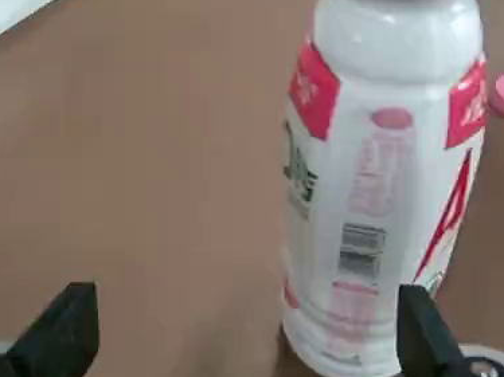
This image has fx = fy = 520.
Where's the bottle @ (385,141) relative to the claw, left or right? right
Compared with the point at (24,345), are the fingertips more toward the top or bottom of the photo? top
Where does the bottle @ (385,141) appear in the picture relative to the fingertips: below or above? above
